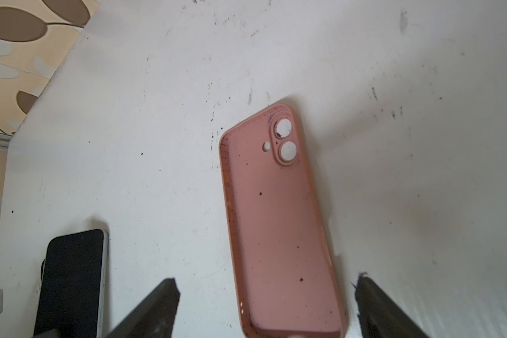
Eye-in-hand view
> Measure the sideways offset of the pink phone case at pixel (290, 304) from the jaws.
Just about 18 mm right.
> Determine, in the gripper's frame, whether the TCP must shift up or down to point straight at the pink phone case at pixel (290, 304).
Move down.
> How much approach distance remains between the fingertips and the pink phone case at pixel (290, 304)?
Estimated 34 mm.
